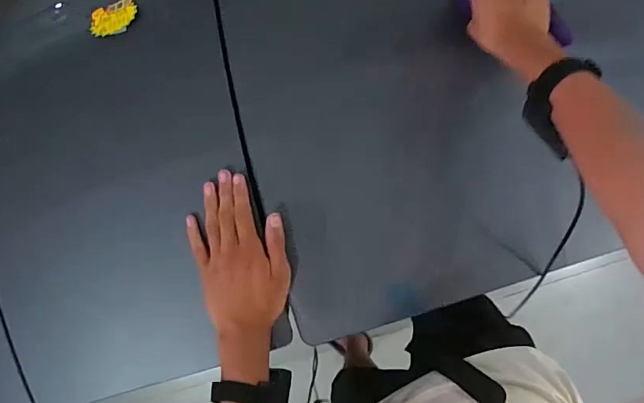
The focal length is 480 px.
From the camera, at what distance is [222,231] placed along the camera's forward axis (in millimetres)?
495

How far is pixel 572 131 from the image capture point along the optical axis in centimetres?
34.3

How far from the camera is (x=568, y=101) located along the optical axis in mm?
346

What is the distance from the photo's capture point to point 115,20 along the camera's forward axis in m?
0.507

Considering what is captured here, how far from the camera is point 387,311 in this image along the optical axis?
530mm

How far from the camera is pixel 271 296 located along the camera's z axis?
489mm

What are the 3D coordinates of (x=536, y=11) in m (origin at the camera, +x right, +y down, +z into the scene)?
(0.208, -0.205, 0.433)

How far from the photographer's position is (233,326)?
18.64 inches

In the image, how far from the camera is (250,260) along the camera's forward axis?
486 mm

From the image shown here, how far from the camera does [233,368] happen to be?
45.8 centimetres

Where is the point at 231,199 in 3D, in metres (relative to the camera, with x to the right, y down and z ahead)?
(-0.096, -0.004, 0.501)
